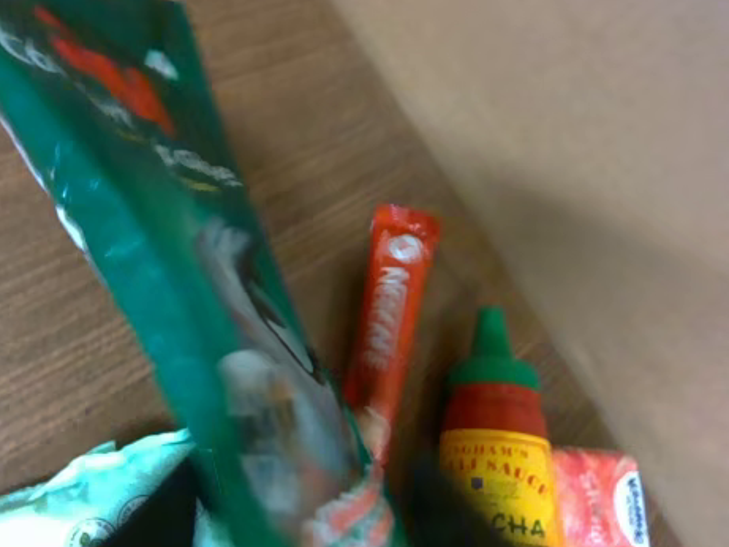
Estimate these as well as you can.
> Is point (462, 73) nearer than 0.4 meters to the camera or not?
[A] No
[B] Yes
B
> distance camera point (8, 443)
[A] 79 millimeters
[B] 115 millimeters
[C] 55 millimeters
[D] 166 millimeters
D
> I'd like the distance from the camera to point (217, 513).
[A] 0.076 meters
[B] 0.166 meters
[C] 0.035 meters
A
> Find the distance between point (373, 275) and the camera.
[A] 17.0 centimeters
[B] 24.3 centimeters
B
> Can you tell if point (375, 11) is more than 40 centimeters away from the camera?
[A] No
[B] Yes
A
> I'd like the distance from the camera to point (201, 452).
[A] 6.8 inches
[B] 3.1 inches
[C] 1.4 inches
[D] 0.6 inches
B
